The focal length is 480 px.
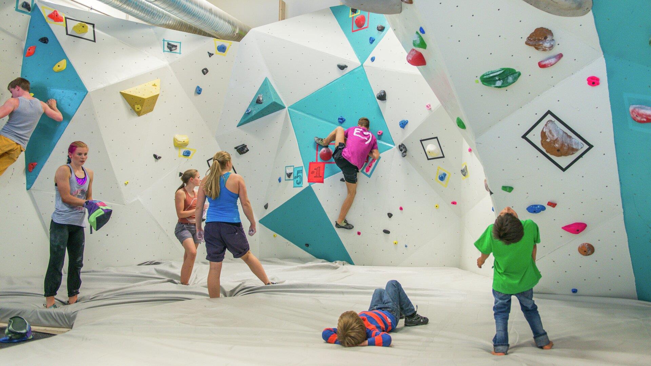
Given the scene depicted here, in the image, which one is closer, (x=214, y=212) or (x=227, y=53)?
(x=214, y=212)

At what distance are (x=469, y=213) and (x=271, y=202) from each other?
254 cm

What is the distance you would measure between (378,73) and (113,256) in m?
3.79

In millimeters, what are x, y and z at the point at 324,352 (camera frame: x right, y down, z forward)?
(-6, 861, 2465)

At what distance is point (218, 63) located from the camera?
630 cm

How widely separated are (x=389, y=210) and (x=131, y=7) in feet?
12.4

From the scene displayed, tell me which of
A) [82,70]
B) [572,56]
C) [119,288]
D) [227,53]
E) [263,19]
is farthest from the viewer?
[263,19]

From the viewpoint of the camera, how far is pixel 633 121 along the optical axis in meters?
2.93

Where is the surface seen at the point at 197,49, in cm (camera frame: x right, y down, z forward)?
(-164, -172, 623)

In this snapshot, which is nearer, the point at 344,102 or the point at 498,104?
the point at 498,104

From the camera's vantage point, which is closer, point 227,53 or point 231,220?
point 231,220

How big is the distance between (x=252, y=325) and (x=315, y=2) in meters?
5.60

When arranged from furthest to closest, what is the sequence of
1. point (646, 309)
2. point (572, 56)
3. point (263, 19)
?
point (263, 19), point (646, 309), point (572, 56)

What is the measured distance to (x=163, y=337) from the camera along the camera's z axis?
2799 mm

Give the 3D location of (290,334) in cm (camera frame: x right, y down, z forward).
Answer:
(-21, 92, 294)

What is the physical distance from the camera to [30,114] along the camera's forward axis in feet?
15.2

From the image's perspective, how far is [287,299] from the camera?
396cm

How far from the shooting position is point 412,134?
5.73m

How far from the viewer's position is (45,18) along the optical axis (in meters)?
5.10

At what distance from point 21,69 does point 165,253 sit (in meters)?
2.55

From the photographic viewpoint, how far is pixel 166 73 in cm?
603

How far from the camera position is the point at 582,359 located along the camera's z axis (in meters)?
2.38

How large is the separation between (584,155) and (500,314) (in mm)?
1268
